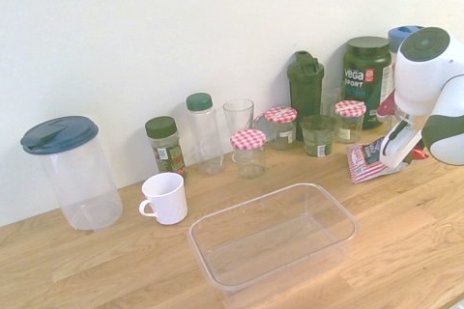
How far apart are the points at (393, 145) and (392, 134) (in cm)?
2.1
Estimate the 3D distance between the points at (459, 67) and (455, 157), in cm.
13.1
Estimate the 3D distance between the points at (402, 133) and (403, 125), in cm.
1.8
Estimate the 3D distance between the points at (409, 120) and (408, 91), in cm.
8.0
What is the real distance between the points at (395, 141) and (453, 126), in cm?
18.3
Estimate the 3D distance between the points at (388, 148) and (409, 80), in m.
0.149
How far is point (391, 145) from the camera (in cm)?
70.1
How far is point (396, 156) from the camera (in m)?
0.722
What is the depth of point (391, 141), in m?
0.697
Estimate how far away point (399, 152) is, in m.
0.718
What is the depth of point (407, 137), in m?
0.702
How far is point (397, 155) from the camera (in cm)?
72.3
